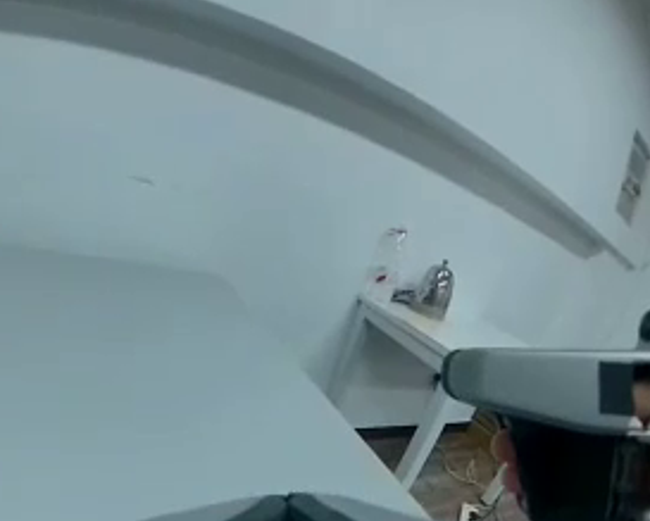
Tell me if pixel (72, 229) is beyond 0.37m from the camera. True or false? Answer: True
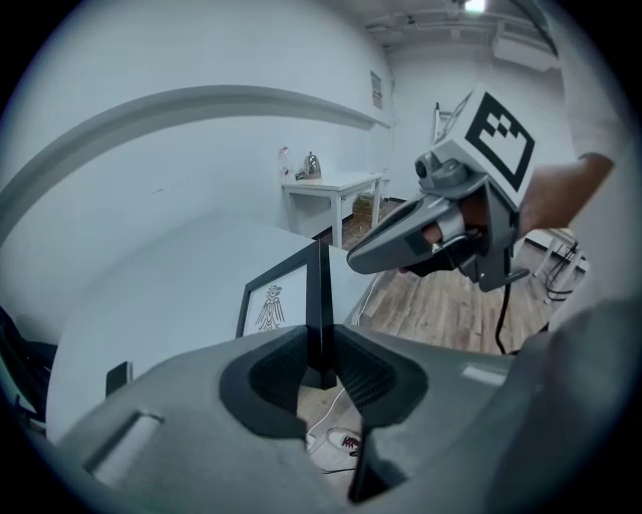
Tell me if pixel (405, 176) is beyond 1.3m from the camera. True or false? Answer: True
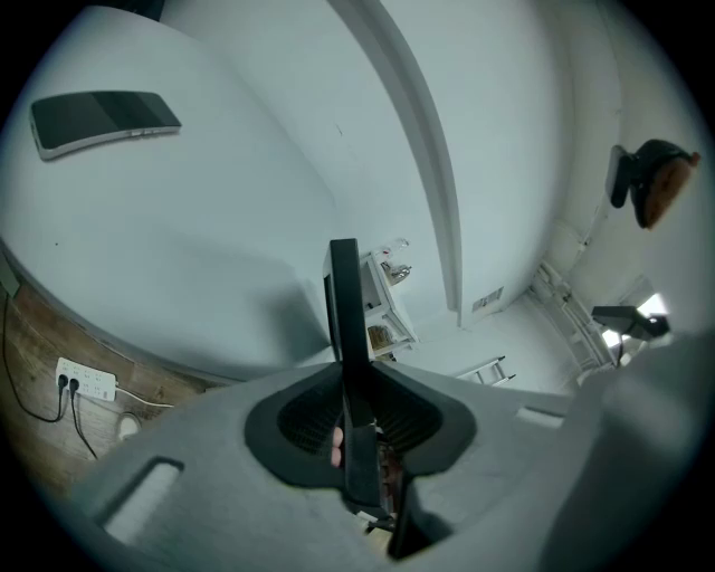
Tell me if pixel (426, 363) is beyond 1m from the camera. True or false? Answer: True
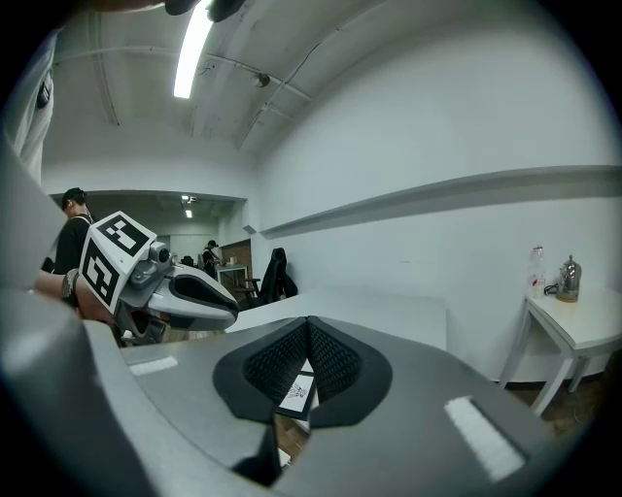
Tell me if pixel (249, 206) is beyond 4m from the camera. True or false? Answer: False
